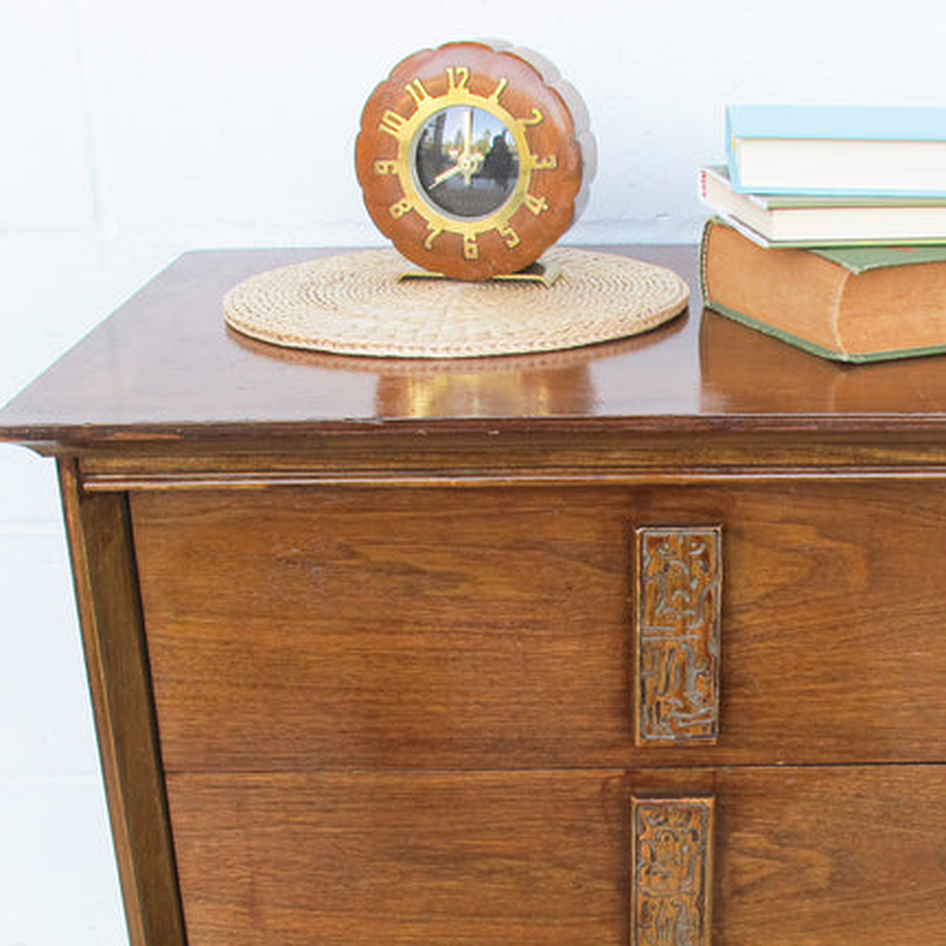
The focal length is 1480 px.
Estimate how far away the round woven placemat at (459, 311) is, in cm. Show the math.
Edge pixels: (222, 302), (690, 302)
Actual size ~ 28.1 cm
Size in pixels = 690 - 222 = 468 px
Distance from the camera = focal length * actual size / size in pixels = 1480 * 28.1 / 468 = 88.9 cm
